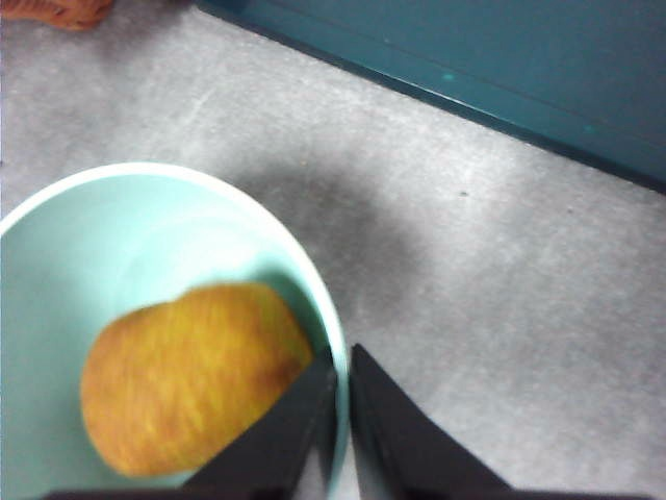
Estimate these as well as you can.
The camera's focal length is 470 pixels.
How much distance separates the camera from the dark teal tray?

15.5 centimeters.

